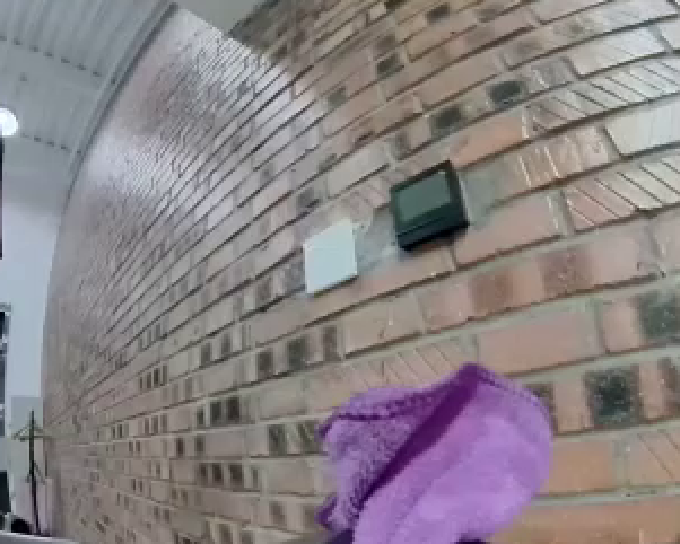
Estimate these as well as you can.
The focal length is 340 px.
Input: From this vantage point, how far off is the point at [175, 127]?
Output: 126.1 centimeters
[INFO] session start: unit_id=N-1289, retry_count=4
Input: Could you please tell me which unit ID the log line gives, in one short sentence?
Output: The unit ID in the log line is N-1289.
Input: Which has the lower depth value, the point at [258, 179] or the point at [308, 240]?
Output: the point at [308, 240]
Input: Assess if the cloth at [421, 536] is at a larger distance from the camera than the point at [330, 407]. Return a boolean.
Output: false
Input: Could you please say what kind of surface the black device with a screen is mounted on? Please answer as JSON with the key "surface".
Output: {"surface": "brick wall"}
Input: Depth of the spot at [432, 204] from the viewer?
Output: 39.9 centimeters
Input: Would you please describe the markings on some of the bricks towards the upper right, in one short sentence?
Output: Some of those bricks have diagonal grooves across their faces.
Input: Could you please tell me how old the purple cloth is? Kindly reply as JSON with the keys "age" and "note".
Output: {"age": null, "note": "The age of the cloth can't be told from the photo."}
